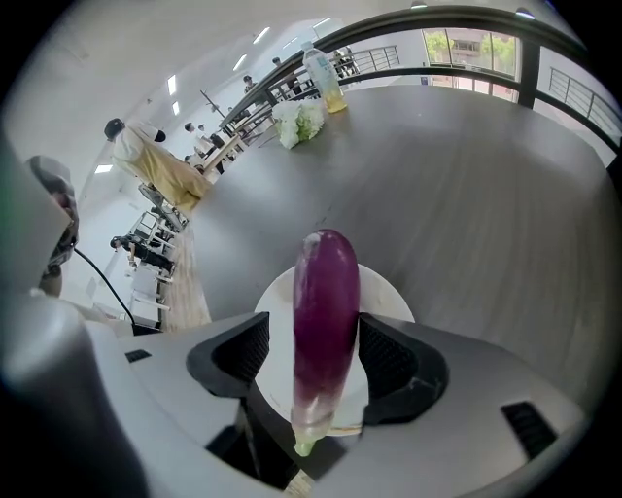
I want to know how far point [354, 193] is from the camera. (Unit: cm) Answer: ~18.1 centimetres
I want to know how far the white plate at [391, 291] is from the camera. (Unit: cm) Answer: ~10.9 centimetres
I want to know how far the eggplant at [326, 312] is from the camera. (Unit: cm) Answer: ~7.0 centimetres
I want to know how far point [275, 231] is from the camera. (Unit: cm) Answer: ~21.8 centimetres
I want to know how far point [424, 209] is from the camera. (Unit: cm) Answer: ~12.9 centimetres
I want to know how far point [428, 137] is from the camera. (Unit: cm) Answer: ~16.3 centimetres
